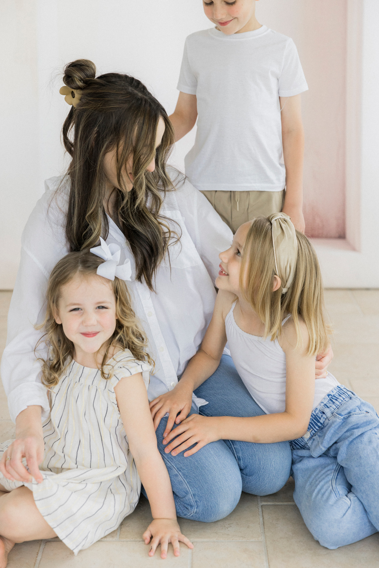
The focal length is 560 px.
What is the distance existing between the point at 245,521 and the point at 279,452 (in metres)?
0.20

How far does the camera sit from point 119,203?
1.58 m

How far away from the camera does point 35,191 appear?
133 inches

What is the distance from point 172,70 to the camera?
325 cm

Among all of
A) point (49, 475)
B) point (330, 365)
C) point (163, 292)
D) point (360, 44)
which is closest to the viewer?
point (49, 475)

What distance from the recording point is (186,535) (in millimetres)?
1436

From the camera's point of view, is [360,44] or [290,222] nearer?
[290,222]

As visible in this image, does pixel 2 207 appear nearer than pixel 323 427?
No

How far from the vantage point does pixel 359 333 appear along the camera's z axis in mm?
2750

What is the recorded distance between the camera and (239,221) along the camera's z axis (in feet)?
6.49

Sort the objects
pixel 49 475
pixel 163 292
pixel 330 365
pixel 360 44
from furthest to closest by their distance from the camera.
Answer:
pixel 360 44, pixel 330 365, pixel 163 292, pixel 49 475

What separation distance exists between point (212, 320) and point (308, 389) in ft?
1.17

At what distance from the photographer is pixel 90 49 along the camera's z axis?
3.23 meters

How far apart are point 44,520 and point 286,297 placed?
82 cm

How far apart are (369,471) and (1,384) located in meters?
1.52

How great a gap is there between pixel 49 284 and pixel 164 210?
42 cm

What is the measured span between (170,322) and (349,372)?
104 cm

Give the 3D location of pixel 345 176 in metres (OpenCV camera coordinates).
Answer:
(0.96, -0.66, 3.45)

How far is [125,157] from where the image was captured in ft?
4.70

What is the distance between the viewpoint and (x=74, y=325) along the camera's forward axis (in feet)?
4.69

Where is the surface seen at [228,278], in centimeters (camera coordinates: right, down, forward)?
(11, -2, 152)

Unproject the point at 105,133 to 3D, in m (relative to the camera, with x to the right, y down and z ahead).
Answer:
(-0.21, -0.38, 1.42)
